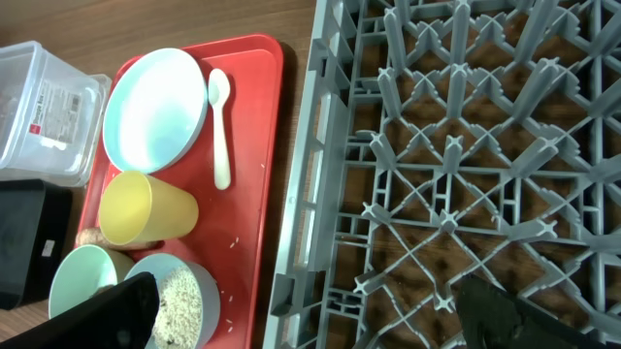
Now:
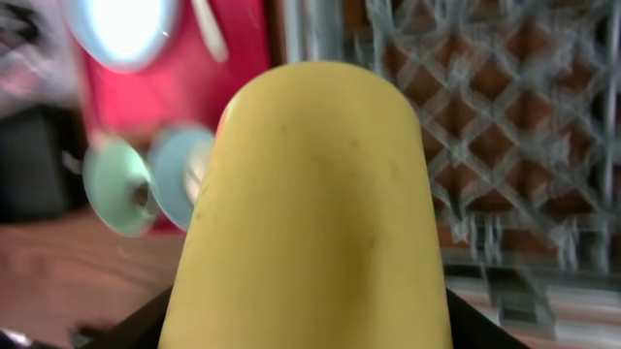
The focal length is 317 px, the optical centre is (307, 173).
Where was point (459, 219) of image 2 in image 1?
out of view
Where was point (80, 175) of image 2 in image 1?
[54, 263]
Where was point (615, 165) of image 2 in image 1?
out of view
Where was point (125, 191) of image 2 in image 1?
[91, 295]
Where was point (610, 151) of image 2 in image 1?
out of view
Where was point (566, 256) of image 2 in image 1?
out of view
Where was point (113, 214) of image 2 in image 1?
hidden
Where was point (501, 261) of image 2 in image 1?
out of view
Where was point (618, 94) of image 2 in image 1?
out of view
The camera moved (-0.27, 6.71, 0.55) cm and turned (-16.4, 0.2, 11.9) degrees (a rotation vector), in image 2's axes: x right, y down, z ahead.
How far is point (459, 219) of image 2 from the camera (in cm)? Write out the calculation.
In image 1: out of view, so can't triangulate
Estimated depth ≈ 28.0 cm
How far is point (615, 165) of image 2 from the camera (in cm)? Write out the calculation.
In image 1: out of view, so can't triangulate
Estimated depth ≈ 23.2 cm
